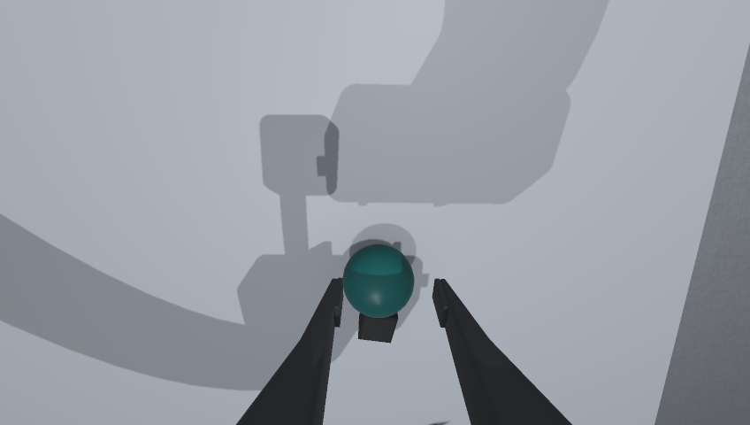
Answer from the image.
how far to strafe and how far to raise or lower to aim at the cube @ [377, 328]
A rough figure will do. Reply in plain English.
Answer: 0 cm to the left and 7 cm down to line up with the cube @ [377, 328].
Compute the up-down displacement of point [83, 337] from the gripper's pointing axis in the gripper frame. A rough figure will do. Reply in plain English.
Answer: Offset is 11 cm down.
How far is the ball @ [378, 281] from the end of the gripper fingers? A rough figure will do. Reply in plain English.
Answer: I estimate 3 cm.
How far laterally do the gripper fingers have to travel to be aligned with point [83, 337]? A rough figure will do. Reply in plain English.
Answer: From here, 25 cm to the left.
